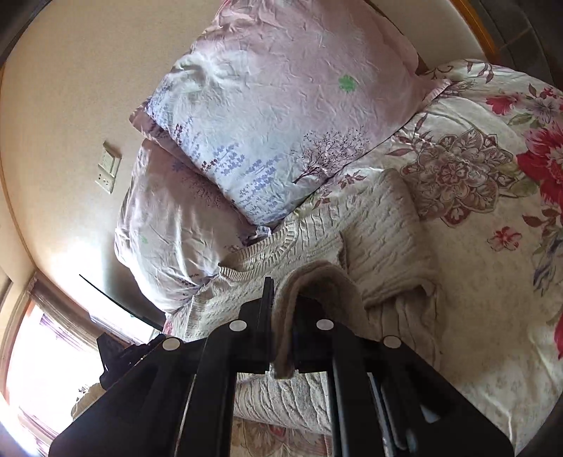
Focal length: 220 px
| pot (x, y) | No pot visible |
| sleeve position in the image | (x=387, y=239) |
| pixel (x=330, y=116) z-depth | 26.6 cm |
